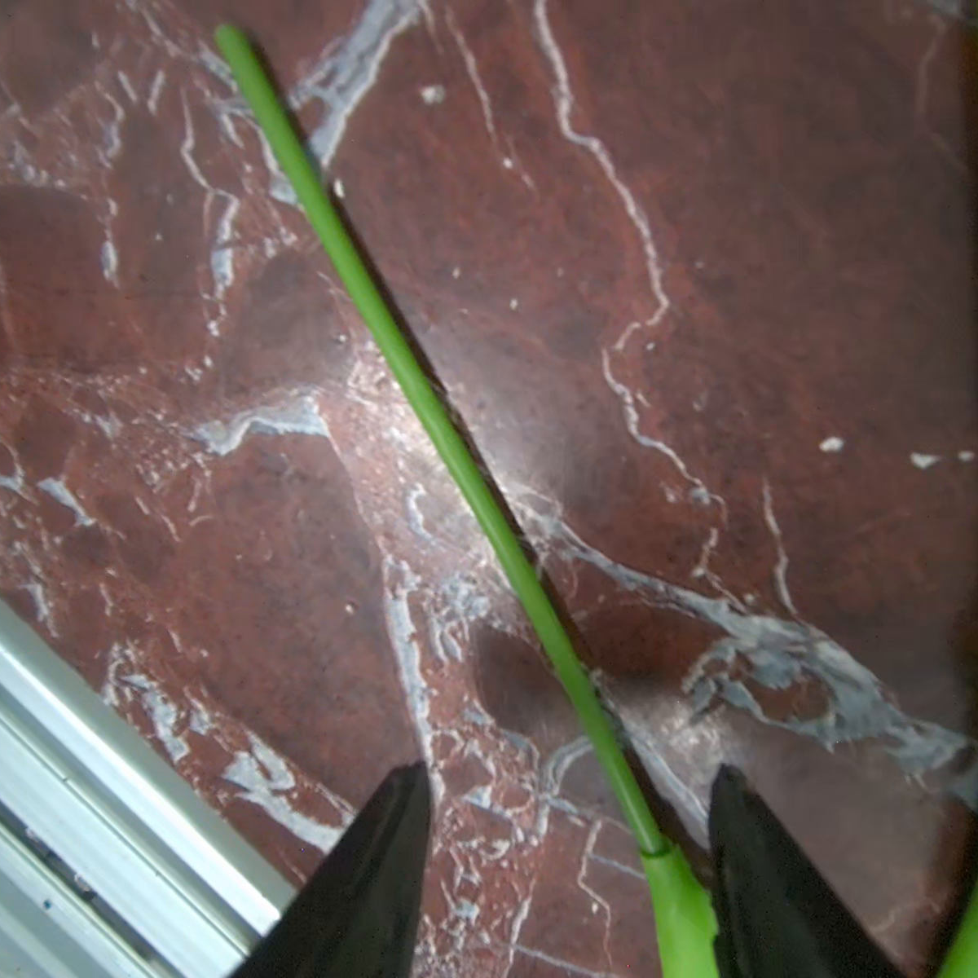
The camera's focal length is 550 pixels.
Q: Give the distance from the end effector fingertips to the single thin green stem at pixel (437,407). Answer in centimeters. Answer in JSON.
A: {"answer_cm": 7.0}
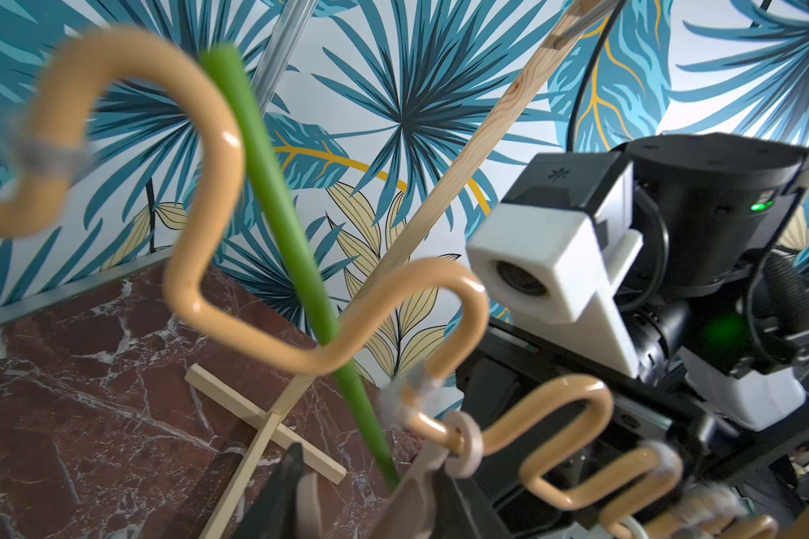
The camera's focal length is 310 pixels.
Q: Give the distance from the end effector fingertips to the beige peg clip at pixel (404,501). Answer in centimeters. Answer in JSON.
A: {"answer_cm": 1.6}
